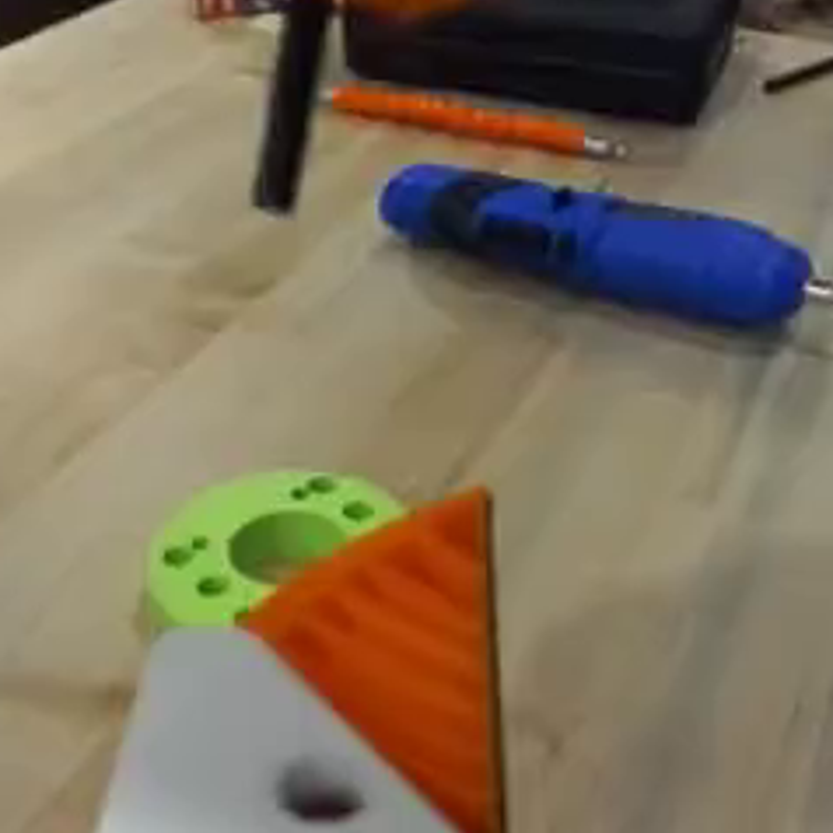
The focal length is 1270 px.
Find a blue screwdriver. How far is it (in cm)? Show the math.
Position in the image: (705, 267)
Opposite edges: (608, 299), (628, 199)
Span in the image = √((628 − 608)² + (299 − 199)²) = 102 px
Real span ≈ 4.6 cm
Distance = focal length × real span / span in the image = 1270 × 4.6 / 102 = 57.3 cm
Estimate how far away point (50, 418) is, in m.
0.49
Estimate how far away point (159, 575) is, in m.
0.39
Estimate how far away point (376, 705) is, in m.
0.15
